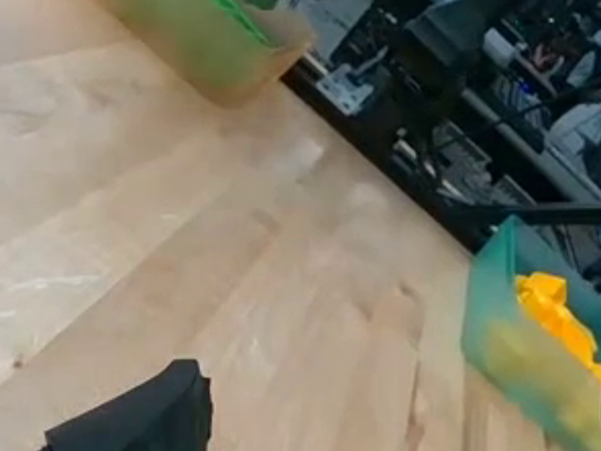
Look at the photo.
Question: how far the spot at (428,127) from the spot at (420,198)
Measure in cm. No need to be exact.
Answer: 8 centimetres.

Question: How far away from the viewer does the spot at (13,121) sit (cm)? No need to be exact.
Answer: 38 centimetres.

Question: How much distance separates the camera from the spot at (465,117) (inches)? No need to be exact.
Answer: 49 inches.

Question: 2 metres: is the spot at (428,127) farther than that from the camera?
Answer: No.

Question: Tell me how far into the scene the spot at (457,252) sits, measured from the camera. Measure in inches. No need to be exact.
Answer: 29 inches.

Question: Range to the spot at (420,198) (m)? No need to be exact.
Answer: 0.77 metres.

